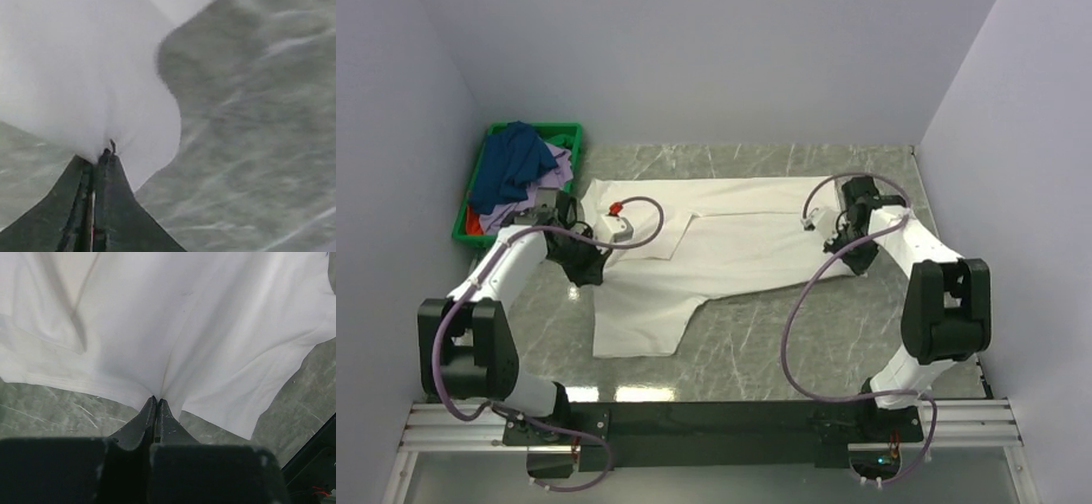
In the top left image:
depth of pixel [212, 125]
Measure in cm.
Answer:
The camera is 23.5 cm from pixel [212, 125].
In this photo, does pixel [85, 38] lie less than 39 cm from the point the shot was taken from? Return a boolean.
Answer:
True
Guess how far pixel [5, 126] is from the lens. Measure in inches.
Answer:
Pixel [5, 126] sits about 8.1 in away.
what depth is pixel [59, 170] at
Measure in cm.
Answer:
Pixel [59, 170] sits about 23.4 cm away.
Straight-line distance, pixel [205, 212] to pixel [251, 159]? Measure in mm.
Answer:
Best guess: 46 mm.
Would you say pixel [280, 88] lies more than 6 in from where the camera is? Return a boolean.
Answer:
True
